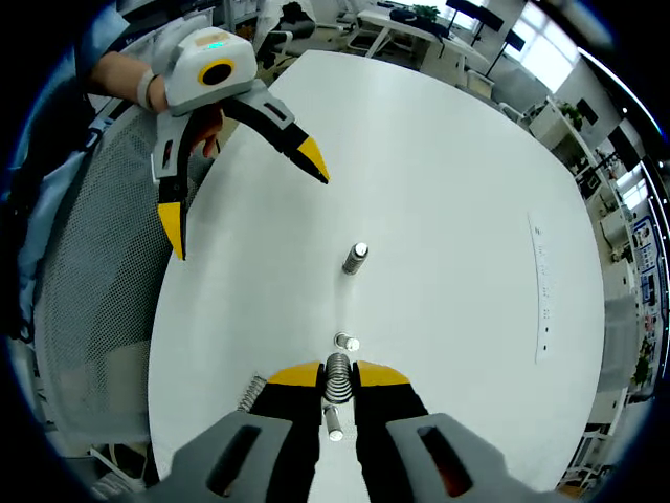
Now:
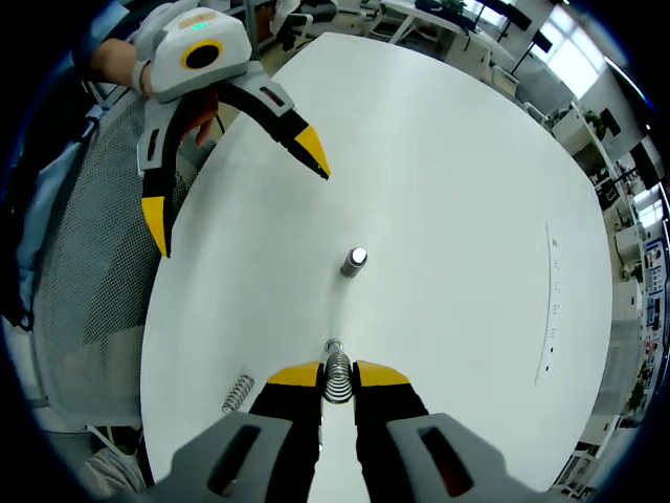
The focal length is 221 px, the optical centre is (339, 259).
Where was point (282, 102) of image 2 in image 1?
[284, 116]
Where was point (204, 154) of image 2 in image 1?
[205, 165]
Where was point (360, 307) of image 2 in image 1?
[363, 301]
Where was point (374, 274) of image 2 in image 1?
[374, 270]
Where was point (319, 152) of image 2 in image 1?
[320, 160]
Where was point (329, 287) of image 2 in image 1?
[332, 284]
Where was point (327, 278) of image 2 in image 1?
[330, 275]
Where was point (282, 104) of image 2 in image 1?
[284, 118]
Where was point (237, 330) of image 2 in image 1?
[245, 330]
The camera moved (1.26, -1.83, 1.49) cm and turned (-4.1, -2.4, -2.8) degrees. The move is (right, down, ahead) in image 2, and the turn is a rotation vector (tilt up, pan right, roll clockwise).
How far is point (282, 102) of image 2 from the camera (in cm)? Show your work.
In image 1: (284, 116)
Lens distortion: too large to triangulate
Depth by eye ~ 14.9 cm
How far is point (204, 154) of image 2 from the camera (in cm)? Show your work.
In image 1: (205, 165)
Lens distortion: too large to triangulate
Depth by eye ~ 25.6 cm
